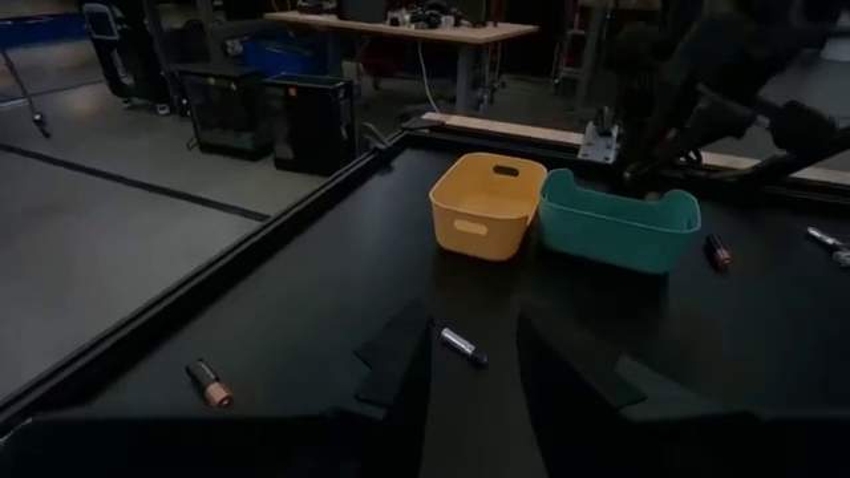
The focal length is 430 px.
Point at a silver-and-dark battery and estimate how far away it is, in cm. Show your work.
Pixel: (453, 339)
Edges: (442, 330), (486, 364)
Size in pixels = √((486 - 442)² + (364 - 330)²) = 56 px
Actual size ≈ 4.6 cm
Depth = focal length · actual size / size in pixels = 430 · 4.6 / 56 = 35.3 cm
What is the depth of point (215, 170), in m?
2.588
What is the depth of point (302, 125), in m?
2.437
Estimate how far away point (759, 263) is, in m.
0.456
